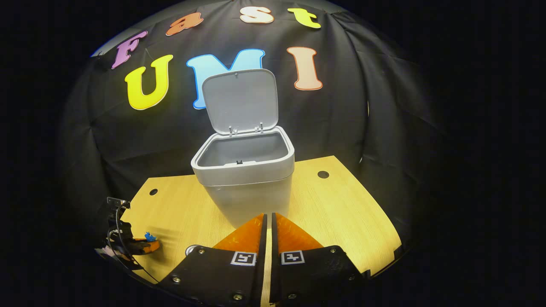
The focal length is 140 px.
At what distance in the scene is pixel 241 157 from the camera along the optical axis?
403mm

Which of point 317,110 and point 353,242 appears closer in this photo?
point 353,242

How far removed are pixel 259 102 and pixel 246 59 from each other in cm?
31.7

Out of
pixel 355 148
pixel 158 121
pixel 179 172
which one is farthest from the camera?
pixel 355 148

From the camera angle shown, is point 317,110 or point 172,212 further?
point 317,110

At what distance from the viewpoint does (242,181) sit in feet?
0.745

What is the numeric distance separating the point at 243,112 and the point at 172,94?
0.390m

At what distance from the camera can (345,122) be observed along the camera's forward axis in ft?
2.106

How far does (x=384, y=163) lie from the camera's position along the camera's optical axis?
57.9 centimetres

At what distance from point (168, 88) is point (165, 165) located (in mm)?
427

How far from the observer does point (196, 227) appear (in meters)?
0.341

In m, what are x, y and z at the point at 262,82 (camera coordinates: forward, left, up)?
(0.281, 0.019, 0.202)

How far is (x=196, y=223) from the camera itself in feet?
1.171

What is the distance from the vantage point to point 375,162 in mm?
629

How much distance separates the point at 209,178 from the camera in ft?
0.719

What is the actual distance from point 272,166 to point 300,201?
0.301m

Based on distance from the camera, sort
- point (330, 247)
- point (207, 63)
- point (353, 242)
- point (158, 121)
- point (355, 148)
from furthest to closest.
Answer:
point (355, 148)
point (158, 121)
point (207, 63)
point (353, 242)
point (330, 247)

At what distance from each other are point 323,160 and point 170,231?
78.0cm

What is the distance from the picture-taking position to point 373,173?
655mm

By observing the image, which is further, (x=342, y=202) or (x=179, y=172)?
(x=179, y=172)

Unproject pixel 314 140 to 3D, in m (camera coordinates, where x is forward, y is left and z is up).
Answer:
(0.695, -0.235, 0.099)

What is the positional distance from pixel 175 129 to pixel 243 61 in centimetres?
43.6

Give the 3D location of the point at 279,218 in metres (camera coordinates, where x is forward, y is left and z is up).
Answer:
(0.127, -0.009, -0.072)
